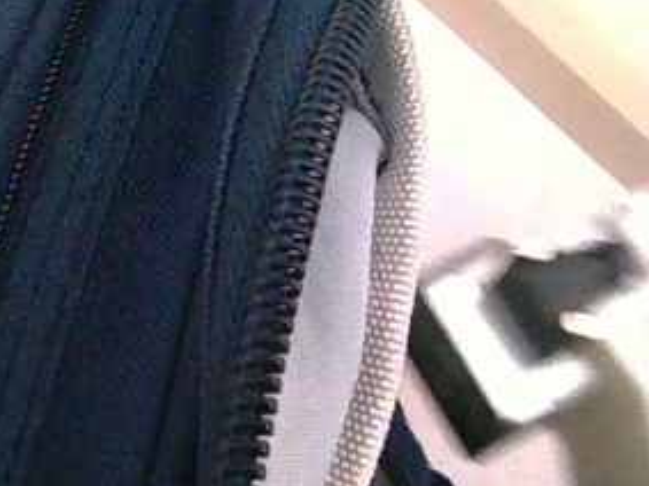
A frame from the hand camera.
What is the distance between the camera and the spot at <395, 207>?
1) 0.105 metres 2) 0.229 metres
1) 0.105 metres
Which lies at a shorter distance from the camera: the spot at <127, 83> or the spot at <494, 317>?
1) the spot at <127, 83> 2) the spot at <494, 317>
1) the spot at <127, 83>
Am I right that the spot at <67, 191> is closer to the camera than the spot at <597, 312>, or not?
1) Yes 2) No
1) Yes
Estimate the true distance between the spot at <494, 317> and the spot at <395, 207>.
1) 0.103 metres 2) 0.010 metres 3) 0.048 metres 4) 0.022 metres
1) 0.103 metres
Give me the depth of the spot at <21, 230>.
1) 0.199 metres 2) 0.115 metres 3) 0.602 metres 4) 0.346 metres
2) 0.115 metres
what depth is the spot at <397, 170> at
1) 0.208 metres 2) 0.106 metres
2) 0.106 metres
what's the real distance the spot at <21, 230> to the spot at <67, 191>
0.008 metres
